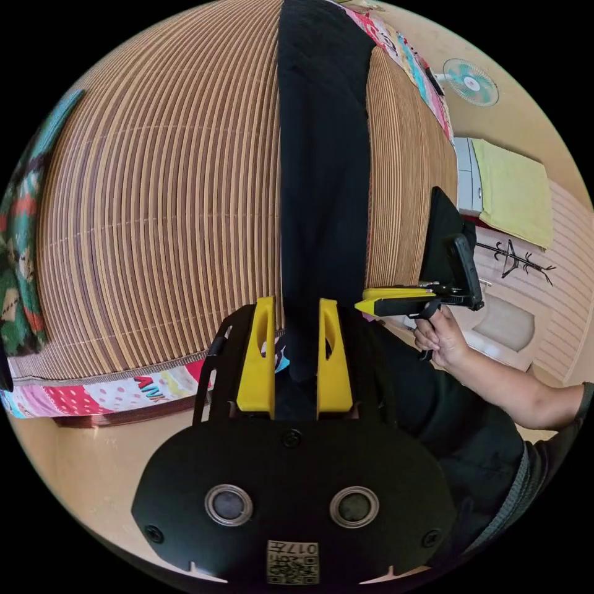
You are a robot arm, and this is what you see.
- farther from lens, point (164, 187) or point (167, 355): Point (167, 355)
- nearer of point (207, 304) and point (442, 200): Point (207, 304)
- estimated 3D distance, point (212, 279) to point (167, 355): 10.4 centimetres
